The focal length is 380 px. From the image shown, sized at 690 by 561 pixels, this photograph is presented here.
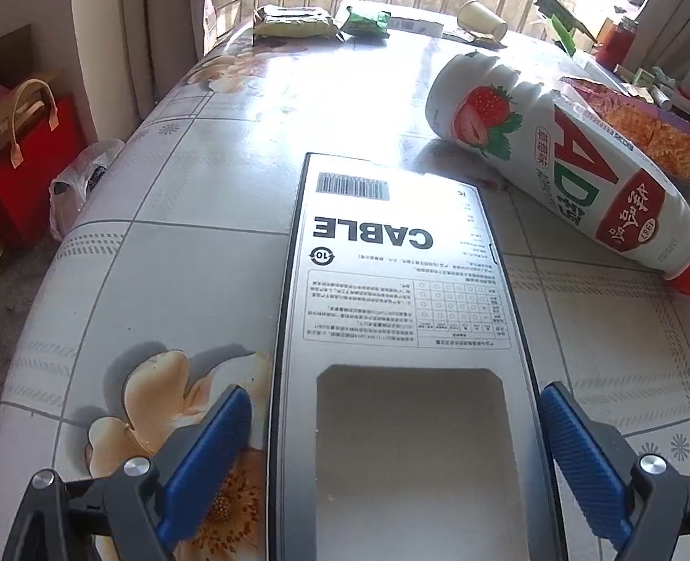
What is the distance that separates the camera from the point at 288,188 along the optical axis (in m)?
0.189

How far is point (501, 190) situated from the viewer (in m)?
0.209

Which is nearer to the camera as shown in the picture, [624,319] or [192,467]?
[192,467]

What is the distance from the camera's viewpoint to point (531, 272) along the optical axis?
17.0 cm

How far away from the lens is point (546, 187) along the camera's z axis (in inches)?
7.07

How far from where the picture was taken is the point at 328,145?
218mm

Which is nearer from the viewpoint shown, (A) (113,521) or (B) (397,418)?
(A) (113,521)

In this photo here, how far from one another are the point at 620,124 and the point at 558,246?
143 mm

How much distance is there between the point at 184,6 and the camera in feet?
2.655

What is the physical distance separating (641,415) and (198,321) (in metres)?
0.195

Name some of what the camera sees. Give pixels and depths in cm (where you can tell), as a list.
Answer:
- flat grey box marked CABLE [394,277]
- orange snack bag [647,132]: 19.9 cm
- white strawberry-drink bottle [567,172]: 16.6 cm
- flowered table [197,203]: 17.6 cm

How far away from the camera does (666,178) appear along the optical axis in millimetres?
152

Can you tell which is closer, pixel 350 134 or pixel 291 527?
pixel 291 527

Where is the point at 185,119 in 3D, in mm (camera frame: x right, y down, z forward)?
(-112, -108, 226)

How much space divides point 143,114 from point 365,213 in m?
1.244

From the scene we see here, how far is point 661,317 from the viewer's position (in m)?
0.160

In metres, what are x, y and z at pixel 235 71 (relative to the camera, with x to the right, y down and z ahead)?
(-0.098, -0.175, 0.278)

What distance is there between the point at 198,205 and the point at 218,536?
0.473ft
